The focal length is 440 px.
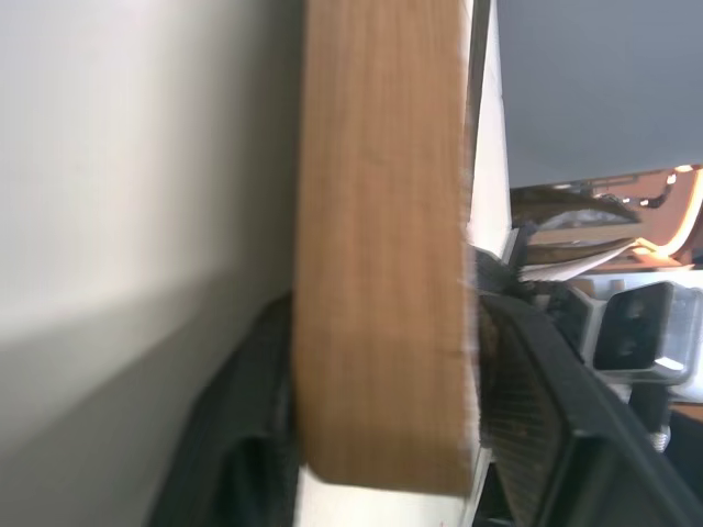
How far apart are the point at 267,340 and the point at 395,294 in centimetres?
2.3

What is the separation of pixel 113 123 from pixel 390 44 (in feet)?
0.16

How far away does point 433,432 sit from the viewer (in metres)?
0.06

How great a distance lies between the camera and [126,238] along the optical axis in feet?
0.23

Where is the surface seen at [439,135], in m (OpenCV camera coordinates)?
(0.015, -0.022, 0.074)

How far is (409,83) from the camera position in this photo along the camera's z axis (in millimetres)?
76

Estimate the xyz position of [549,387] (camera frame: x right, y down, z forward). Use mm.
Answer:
(29, 18, 62)

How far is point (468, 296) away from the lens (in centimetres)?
6.6

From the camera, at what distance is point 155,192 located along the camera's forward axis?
0.07 meters

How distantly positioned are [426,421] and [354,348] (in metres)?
0.01

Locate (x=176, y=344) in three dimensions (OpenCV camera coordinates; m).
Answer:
(-0.031, 0.014, 0.077)

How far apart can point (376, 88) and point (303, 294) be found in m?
0.04

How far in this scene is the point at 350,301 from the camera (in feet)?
0.22

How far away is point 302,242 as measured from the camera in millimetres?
73

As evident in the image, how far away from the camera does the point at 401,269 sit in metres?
0.07

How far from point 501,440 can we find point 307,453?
35 mm

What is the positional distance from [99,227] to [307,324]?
0.04 metres

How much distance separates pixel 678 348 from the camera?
0.542ft
